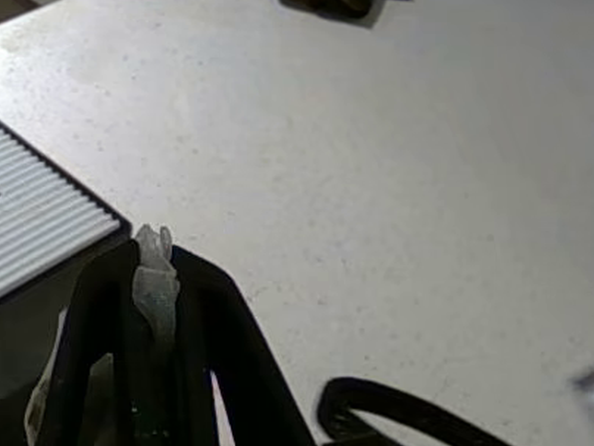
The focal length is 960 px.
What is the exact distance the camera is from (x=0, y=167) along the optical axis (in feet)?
1.372

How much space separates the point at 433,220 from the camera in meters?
0.688

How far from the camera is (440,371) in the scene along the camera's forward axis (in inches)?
23.23

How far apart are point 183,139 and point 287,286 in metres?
0.151

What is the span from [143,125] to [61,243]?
324mm

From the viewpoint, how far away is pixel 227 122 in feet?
2.368

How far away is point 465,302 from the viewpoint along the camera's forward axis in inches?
25.10

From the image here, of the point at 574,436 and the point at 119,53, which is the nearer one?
the point at 574,436

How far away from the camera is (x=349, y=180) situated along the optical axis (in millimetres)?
699

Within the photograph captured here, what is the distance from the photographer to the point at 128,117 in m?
0.708

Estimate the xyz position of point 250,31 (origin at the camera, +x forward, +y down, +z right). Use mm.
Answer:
(814, -155, -41)

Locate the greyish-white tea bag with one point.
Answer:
(147, 293)

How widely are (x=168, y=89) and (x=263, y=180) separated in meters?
0.118

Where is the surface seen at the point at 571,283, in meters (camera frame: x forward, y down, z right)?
(0.669, 0.041, 0.170)

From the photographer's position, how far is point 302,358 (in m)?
0.573

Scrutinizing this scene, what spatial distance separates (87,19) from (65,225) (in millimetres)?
432
